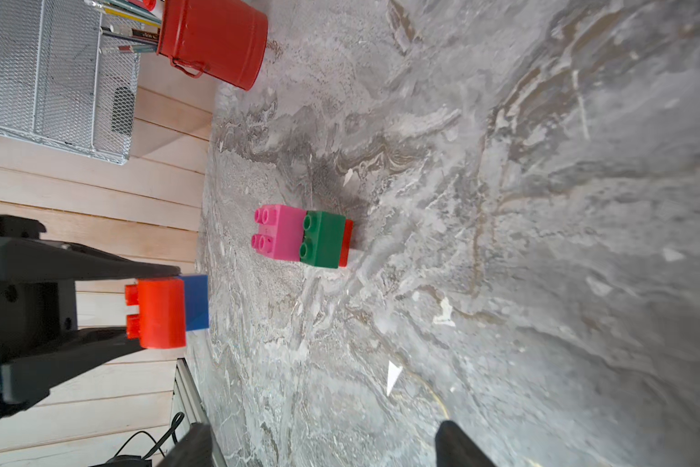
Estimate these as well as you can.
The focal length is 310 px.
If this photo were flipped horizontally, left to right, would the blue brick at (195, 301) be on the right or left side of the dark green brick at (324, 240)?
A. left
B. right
B.
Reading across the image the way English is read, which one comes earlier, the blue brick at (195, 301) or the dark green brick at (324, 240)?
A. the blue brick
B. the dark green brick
A.
